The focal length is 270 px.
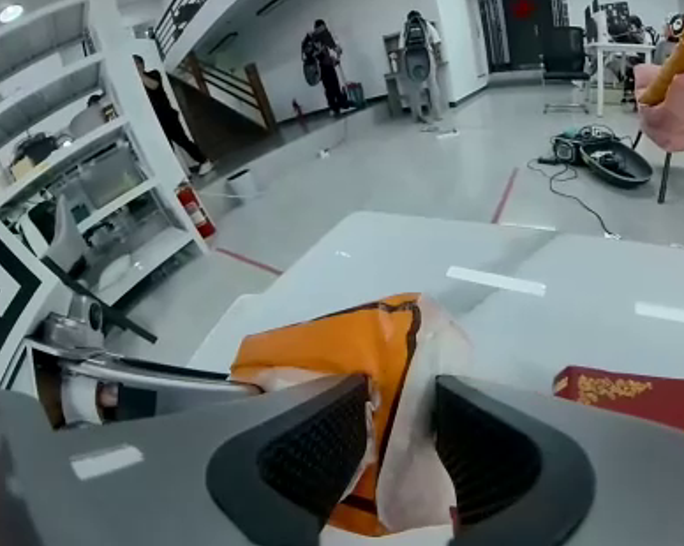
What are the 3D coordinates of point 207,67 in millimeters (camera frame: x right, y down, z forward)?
(-3182, -4311, 4750)

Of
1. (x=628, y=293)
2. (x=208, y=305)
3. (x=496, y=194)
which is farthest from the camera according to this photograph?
(x=208, y=305)

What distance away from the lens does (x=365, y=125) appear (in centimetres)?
334.5

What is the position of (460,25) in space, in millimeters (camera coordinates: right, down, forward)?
(1732, -4007, 2941)

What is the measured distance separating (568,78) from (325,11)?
3809mm

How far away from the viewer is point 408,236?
407mm

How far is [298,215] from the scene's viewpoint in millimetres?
1741

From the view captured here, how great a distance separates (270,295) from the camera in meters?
0.419

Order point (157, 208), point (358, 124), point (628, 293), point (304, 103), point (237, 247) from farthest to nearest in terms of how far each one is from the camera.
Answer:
point (304, 103), point (358, 124), point (157, 208), point (237, 247), point (628, 293)

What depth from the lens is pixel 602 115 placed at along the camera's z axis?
1.552 metres

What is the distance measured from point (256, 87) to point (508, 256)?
489.1 centimetres

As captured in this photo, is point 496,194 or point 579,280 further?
point 496,194

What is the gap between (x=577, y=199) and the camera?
89.3cm

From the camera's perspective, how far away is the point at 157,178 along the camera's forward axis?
4.899 feet

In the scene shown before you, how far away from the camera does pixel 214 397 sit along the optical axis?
0.493ft

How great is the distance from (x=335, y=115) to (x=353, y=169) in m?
2.084

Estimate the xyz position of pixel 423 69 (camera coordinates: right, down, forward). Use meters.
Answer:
(0.861, -2.369, 2.472)

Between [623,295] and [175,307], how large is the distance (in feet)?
5.649

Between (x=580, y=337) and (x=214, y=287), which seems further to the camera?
(x=214, y=287)

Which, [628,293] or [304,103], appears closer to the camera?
[628,293]

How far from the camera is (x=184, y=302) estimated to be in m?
1.414

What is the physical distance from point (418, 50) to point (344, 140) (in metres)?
1.417

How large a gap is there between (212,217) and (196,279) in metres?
0.955
